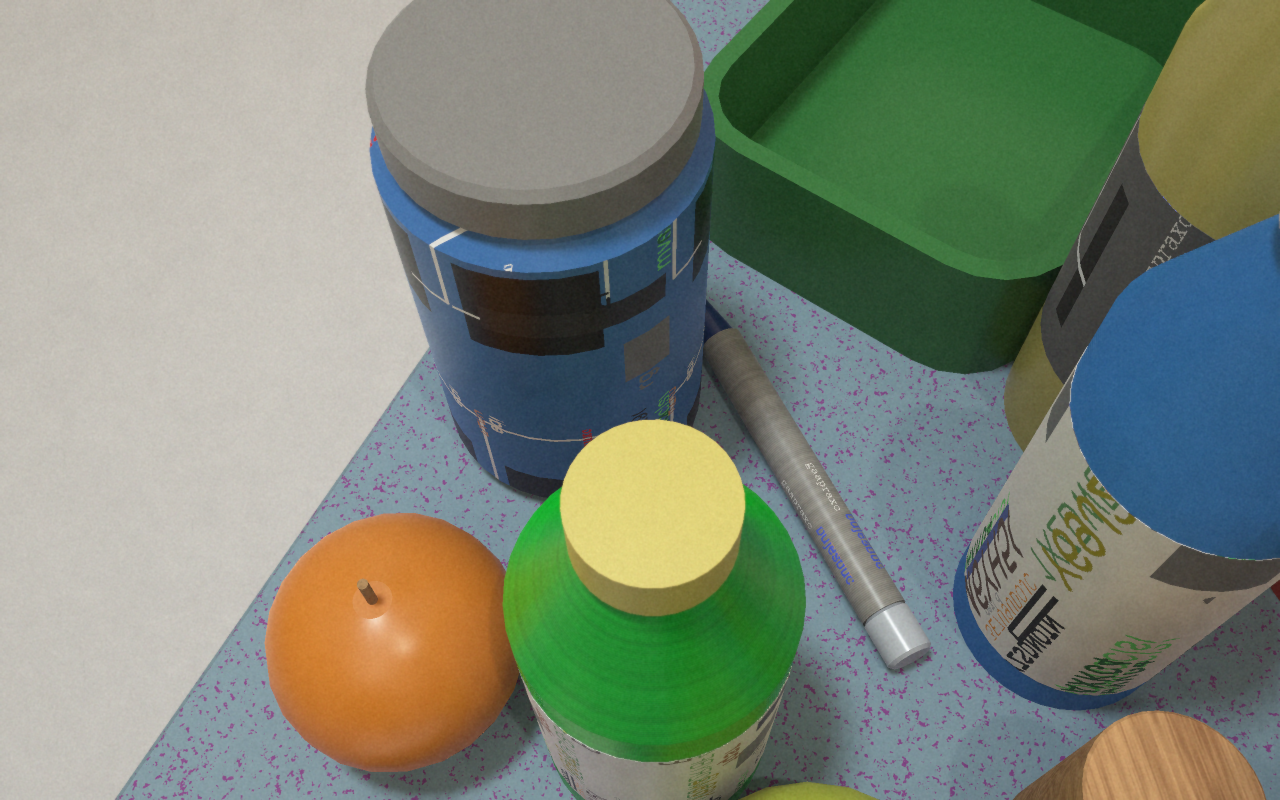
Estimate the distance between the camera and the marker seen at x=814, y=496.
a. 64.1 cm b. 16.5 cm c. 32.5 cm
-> c
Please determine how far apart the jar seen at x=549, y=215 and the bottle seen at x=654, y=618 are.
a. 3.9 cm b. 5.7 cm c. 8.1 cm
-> c
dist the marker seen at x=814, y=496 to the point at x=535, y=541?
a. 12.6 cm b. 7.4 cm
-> a
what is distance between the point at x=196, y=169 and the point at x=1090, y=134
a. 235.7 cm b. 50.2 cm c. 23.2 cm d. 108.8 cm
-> d
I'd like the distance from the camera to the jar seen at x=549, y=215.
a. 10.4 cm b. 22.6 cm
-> b
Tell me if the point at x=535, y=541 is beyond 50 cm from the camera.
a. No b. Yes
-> a
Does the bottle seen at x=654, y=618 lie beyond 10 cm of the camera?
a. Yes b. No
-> a
